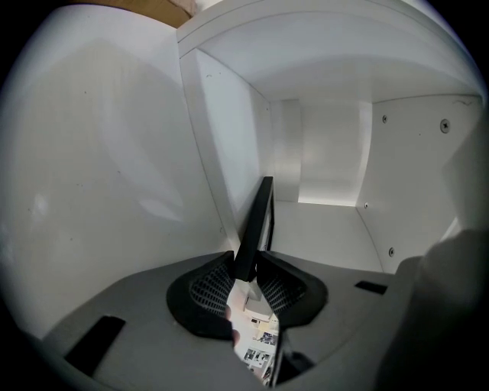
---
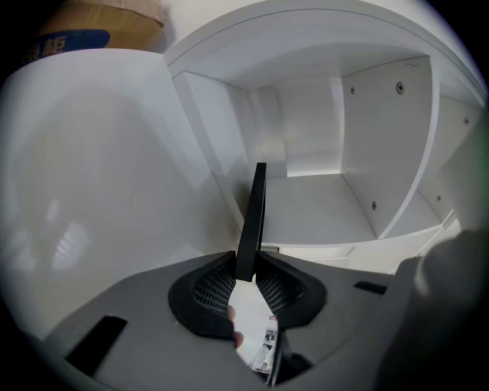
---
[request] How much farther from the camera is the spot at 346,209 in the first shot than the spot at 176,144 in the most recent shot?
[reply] 16.5 cm.
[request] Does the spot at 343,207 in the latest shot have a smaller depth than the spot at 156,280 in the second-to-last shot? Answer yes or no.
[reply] No.
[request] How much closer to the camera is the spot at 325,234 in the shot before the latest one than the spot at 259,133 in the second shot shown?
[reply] 8.5 cm.
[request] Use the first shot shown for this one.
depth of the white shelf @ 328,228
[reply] 21.3 cm.
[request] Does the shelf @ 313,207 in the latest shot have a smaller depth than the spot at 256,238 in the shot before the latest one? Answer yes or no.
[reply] No.
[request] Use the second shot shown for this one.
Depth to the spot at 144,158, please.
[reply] 6.1 cm.
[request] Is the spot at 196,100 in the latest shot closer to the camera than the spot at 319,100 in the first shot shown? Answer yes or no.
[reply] Yes.
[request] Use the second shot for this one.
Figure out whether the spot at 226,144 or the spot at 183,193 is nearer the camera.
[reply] The spot at 183,193.
